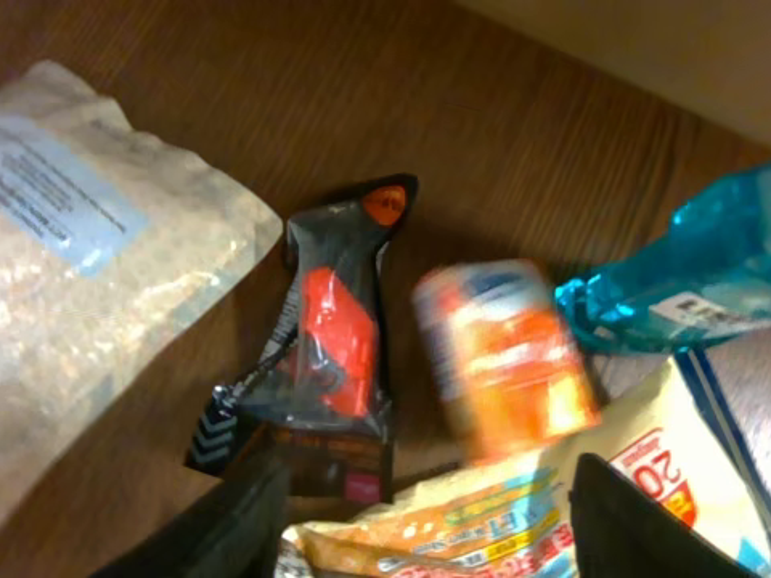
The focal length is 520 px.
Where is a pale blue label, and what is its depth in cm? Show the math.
Pixel: (21, 167)
Edges: (21, 226), (77, 160)
Span in pixels = √((77 − 21)² + (226 − 160)²) = 87 px
Actual span ≈ 3.3 cm
Distance from the camera = focal length × actual span / span in pixels = 520 × 3.3 / 87 = 19.7 cm
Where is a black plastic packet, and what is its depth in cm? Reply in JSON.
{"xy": [304, 408], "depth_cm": 20.0}
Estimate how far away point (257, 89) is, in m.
0.259
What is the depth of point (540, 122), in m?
0.268
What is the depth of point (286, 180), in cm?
25.0
